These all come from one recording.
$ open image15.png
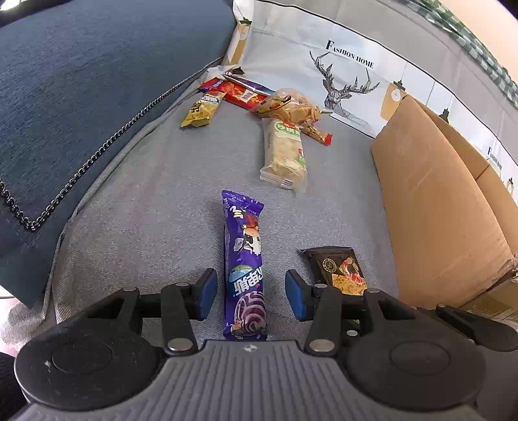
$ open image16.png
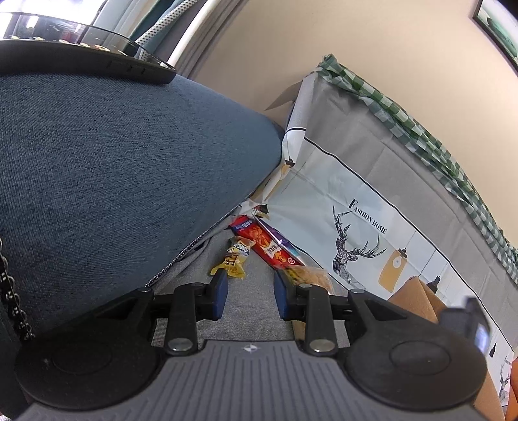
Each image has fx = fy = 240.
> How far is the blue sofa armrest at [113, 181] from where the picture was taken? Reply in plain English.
Measured from the camera, the blue sofa armrest at [113, 181] is 8.3 cm away.
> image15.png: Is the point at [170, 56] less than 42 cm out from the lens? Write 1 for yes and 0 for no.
1
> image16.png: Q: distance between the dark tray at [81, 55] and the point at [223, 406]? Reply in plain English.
The straight-line distance between the dark tray at [81, 55] and the point at [223, 406] is 12.6 cm.
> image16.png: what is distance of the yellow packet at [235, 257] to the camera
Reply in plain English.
The range from the camera to the yellow packet at [235, 257] is 30.0 cm.
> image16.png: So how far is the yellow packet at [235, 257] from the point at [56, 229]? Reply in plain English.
The estimated distance from the point at [56, 229] to the yellow packet at [235, 257] is 24.9 cm.
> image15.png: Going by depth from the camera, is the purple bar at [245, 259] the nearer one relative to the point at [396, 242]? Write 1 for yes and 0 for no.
1
